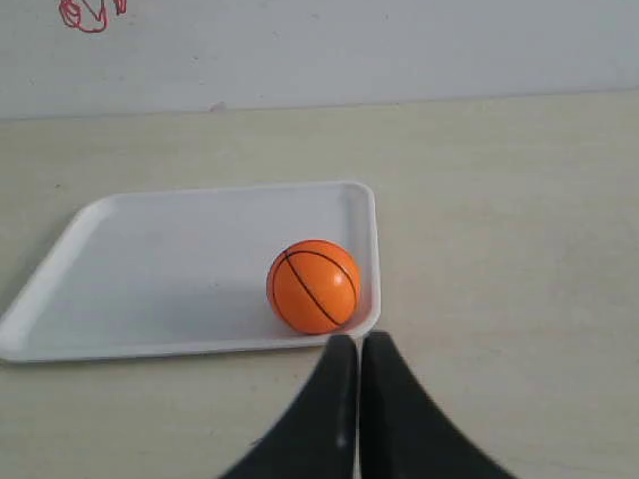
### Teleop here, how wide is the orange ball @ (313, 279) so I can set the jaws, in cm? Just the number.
5.8

